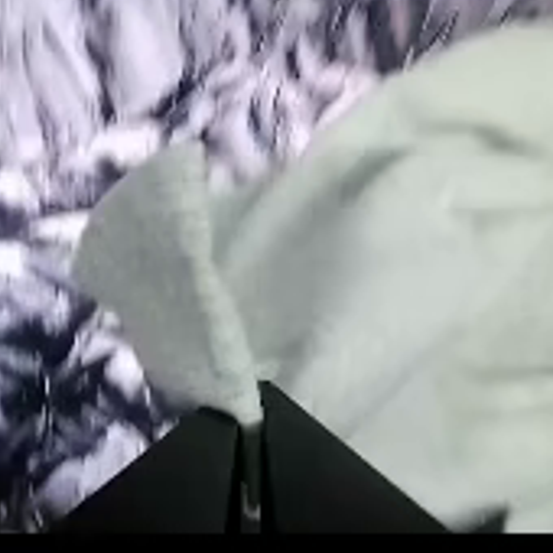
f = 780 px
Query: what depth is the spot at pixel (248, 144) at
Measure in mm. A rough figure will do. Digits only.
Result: 440
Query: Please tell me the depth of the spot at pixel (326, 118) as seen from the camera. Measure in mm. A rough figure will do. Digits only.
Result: 464
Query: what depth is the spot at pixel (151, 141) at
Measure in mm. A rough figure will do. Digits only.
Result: 412
